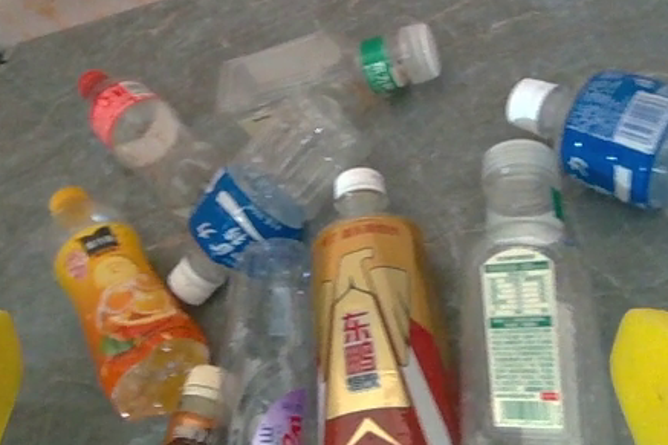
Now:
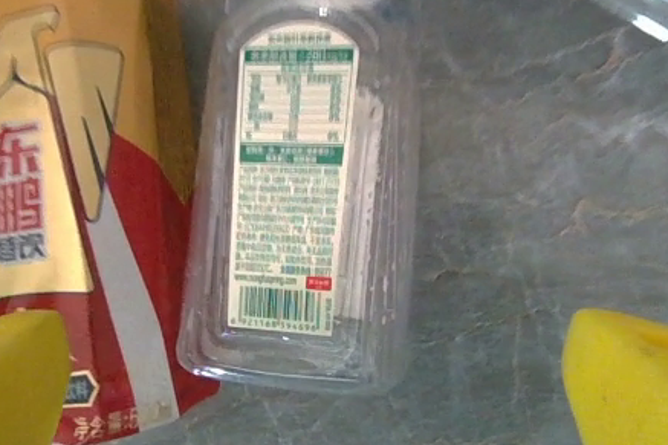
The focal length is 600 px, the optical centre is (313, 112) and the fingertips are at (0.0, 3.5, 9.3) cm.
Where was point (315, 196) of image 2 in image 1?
[539, 345]
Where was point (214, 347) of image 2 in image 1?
[486, 443]
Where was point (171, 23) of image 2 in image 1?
[424, 258]
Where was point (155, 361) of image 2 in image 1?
out of view
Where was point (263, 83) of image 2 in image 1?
[498, 283]
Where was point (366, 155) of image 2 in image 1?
[566, 321]
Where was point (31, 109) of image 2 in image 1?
[363, 303]
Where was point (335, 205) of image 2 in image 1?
[552, 349]
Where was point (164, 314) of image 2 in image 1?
[449, 425]
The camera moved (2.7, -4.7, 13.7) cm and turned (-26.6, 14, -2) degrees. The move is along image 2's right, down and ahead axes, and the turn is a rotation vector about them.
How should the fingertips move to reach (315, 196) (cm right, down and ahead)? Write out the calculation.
Same point in image 1: (539, 345)
Lens distortion: small
With the camera's turn undone = (539, 345) rotated by (26.6, -14, 2) degrees = (369, 54)
Shift in y = 54 - 196 = -142 px
Pixels from centre = 54 - 112 = -58 px
Depth = (focal length * move down - pixels from centre * move ahead) / shift = (600 * (-4.7) - (-58) * 13.7) / (-142) = (-2820 - (-794.6)) / (-142) = -2025.4 / (-142) = 14.3 cm
Right of the camera = (x - centre x) * depth / focal length = (315 - 313) * 14.3 / 600 = 0.0 cm
Down from the camera = (y - centre y) * depth / focal length = (196 - 112) * 14.3 / 600 = 2.0 cm
From the fingertips = (right, down, depth) - fingertips = (0.0, 2.0, 14.3) - (0.0, 3.5, 9.3) = (0.0, -1.5, 5.0) cm
Between the fingers? no
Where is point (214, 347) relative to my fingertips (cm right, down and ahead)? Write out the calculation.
Same point in image 1: (486, 443)
Lens distortion: small
With the camera's turn undone = (486, 443) rotated by (26.6, -14, 2) degrees = (316, 132)
Shift in y = 132 - 347 = -215 px
Pixels from centre = 132 - 112 = 20 px
Depth = (focal length * move down - pixels from centre * move ahead) / shift = (600 * (-4.7) - 20 * 13.7) / (-215) = (-2820 - 274) / (-215) = -3094 / (-215) = 14.4 cm
Right of the camera = (x - centre x) * depth / focal length = (214 - 313) * 14.4 / 600 = -2.4 cm
Down from the camera = (y - centre y) * depth / focal length = (347 - 112) * 14.4 / 600 = 5.6 cm
From the fingertips = (right, down, depth) - fingertips = (-2.4, 5.6, 14.4) - (0.0, 3.5, 9.3) = (-2.4, 2.1, 5.1) cm
Between the fingers? no
